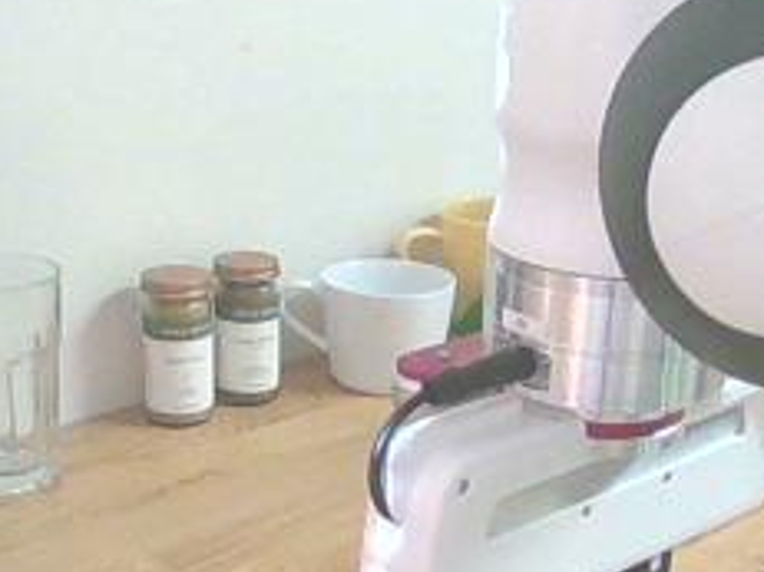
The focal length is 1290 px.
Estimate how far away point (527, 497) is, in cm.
44.0
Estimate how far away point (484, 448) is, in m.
0.414
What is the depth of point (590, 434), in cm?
44.4
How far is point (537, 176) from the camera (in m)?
0.410
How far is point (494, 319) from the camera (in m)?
0.442
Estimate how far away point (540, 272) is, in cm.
41.6
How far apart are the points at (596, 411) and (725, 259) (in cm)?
15.2
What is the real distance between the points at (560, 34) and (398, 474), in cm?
14.2
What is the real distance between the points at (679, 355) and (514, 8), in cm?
12.1
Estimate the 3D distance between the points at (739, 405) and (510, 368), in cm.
12.4
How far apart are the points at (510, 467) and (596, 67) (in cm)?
12.7
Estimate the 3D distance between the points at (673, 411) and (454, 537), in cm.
9.3
